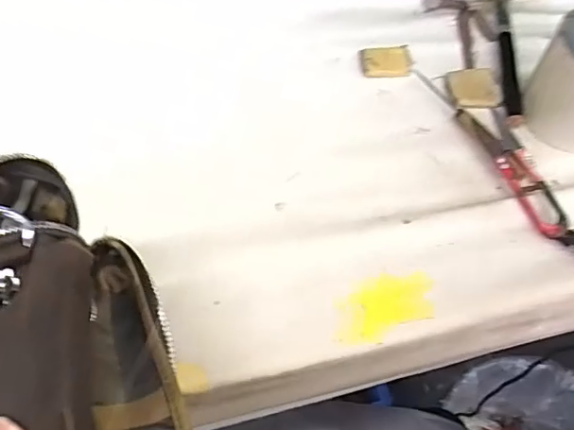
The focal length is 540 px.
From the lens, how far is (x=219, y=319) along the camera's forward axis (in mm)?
334

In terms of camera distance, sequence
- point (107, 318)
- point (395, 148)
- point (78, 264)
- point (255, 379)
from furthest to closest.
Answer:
1. point (395, 148)
2. point (255, 379)
3. point (107, 318)
4. point (78, 264)

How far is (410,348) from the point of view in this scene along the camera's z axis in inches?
13.24

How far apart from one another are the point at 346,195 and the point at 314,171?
1.20 inches

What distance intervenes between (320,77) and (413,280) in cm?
19.2

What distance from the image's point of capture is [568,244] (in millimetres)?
355

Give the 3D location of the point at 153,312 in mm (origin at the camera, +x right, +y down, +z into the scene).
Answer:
(-60, 44, 242)

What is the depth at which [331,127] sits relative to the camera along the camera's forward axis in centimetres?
41.8

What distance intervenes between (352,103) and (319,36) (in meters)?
0.09

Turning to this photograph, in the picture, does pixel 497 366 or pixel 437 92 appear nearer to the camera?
pixel 437 92

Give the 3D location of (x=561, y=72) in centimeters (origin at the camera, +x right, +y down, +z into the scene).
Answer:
(18.5, -9.6, 37.6)

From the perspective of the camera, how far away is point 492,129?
0.39 m

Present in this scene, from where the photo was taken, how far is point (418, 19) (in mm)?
483

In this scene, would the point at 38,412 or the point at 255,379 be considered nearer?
the point at 38,412

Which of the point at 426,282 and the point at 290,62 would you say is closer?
the point at 426,282

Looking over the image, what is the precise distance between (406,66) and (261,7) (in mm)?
152

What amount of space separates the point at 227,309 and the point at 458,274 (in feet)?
0.49

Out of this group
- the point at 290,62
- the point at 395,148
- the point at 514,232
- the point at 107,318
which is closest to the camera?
the point at 107,318

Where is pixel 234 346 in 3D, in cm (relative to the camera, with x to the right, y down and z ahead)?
(-3.2, 8.0, 32.6)

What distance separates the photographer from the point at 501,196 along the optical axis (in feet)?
1.24

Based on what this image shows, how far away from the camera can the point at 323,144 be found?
411mm

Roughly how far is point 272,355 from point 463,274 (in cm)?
13.3

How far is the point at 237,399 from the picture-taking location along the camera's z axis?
0.32 m
